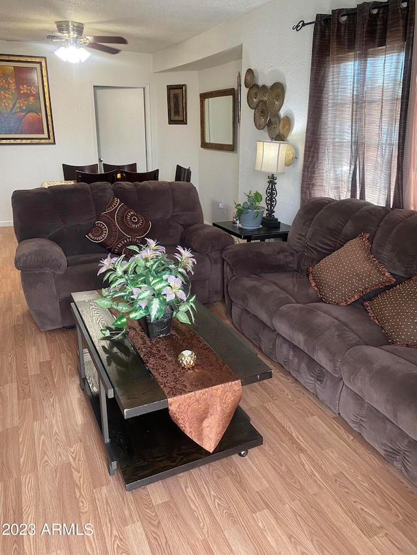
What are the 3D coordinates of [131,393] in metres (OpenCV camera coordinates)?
(-0.29, 0.44, 1.64)

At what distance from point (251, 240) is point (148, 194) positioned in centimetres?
97

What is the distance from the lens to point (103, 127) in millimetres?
6477

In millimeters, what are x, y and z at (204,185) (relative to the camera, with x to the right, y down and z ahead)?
(-53, -1364, 6406)

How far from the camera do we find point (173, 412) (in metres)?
1.66

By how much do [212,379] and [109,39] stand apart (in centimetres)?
505

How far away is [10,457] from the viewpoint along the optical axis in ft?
6.38

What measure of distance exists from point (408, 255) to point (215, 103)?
4.03m

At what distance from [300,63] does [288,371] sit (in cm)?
255

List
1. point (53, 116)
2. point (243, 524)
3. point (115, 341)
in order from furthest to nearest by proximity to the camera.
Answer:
point (53, 116), point (115, 341), point (243, 524)

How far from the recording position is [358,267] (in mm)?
2520

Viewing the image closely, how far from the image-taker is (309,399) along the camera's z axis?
2367mm

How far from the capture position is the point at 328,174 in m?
3.37

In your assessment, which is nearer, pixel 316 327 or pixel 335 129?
pixel 316 327

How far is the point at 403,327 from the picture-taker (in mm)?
2100

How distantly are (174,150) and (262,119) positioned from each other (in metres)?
2.81

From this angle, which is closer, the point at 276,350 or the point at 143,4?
the point at 276,350

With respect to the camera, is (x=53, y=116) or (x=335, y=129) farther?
(x=53, y=116)

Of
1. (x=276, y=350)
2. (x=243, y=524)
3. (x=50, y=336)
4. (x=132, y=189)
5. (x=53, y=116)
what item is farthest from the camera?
(x=53, y=116)

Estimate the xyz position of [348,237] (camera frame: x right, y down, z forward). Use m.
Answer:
(0.90, -0.26, 2.79)

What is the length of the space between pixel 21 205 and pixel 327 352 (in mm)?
2542

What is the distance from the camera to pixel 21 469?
1.88 metres

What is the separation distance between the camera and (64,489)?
178cm
